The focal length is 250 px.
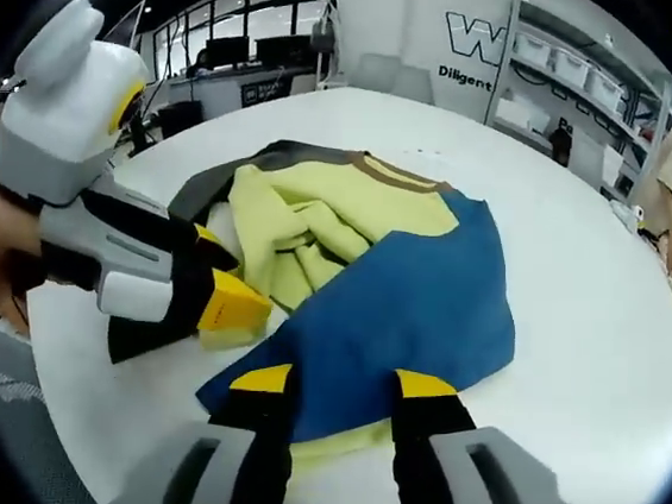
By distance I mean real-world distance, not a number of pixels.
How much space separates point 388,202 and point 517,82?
98.32 inches

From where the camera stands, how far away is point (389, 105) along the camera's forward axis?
67.7 cm

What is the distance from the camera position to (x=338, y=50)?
5.837 feet

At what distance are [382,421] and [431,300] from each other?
0.08 metres

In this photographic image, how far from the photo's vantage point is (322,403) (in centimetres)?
10.8

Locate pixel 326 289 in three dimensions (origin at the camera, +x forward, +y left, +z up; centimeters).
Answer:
(14.6, 0.6, -2.2)

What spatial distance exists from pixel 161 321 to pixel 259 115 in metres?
0.56

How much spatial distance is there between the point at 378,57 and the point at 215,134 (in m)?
1.86

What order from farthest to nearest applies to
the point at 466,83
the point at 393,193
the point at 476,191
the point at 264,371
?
the point at 466,83 > the point at 476,191 > the point at 393,193 > the point at 264,371

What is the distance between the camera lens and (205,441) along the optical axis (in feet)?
0.16

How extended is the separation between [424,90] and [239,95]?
4.773 feet

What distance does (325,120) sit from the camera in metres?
0.48

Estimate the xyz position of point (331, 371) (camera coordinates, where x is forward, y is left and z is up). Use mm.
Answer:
(117, 2, -60)

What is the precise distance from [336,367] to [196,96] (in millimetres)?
2563

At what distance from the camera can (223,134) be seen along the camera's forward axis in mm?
408

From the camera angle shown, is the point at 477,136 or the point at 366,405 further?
the point at 477,136

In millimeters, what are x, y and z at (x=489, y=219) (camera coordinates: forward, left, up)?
(235, -166, 36)

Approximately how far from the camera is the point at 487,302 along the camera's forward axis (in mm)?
148

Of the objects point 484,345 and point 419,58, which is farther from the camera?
point 419,58

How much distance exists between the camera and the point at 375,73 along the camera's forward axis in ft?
5.35

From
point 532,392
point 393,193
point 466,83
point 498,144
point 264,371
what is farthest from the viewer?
point 466,83

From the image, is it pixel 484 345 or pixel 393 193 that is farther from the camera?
pixel 393 193

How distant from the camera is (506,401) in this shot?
119mm
